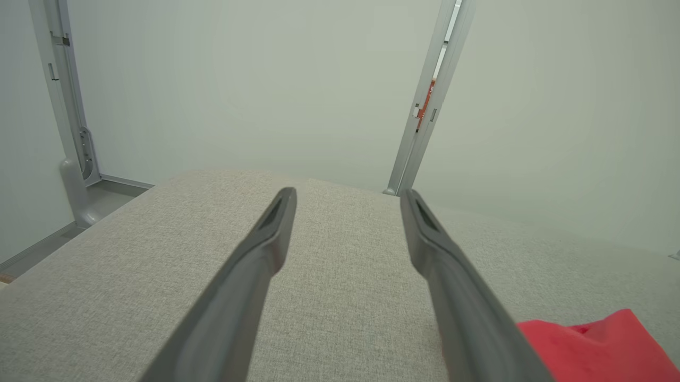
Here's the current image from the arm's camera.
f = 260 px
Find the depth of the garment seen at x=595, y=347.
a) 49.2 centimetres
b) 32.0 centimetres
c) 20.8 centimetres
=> c
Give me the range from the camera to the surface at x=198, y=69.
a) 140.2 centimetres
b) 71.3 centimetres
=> b
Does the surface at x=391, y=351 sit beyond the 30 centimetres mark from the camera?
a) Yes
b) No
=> b
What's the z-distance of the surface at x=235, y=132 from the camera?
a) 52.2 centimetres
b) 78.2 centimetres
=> b
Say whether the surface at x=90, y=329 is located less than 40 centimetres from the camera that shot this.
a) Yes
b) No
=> a
